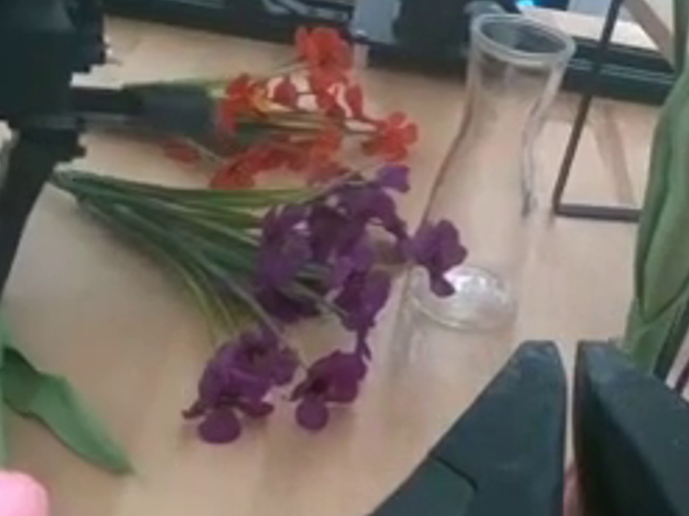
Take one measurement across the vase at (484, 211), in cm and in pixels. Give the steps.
Actual span ≈ 15.2 cm
Edge pixels: (456, 328), (531, 19)
Span in the image = sqrt((531 - 456)^2 + (328 - 19)^2) = 318 px
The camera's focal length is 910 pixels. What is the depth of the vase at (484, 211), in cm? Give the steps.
Distance from the camera = focal length * actual span / span in the image = 910 * 15.2 / 318 = 43.5 cm
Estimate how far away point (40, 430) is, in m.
0.339
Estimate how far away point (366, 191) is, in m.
0.450
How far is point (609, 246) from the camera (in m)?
0.536
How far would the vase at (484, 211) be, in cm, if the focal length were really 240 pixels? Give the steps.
Distance from the camera = focal length * actual span / span in the image = 240 * 15.2 / 318 = 11.5 cm
